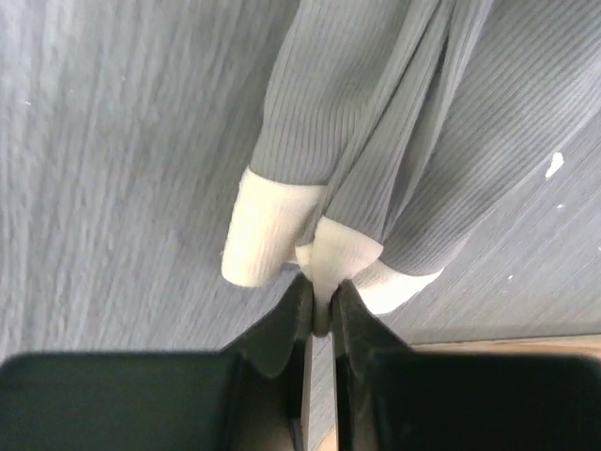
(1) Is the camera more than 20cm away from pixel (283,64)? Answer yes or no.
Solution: No
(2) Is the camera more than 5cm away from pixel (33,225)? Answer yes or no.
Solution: Yes
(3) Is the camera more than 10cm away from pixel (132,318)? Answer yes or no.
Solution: Yes
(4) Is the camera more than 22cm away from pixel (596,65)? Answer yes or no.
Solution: No
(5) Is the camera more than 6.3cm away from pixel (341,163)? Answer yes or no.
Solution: Yes
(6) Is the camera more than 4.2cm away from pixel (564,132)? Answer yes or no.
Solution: Yes
